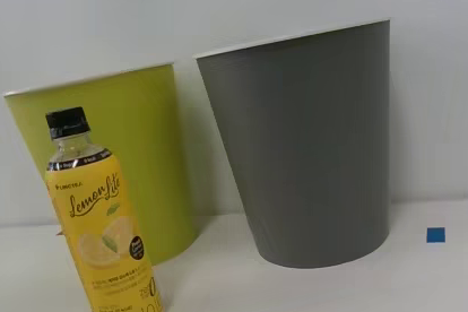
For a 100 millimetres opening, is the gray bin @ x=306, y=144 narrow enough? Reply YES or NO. NO
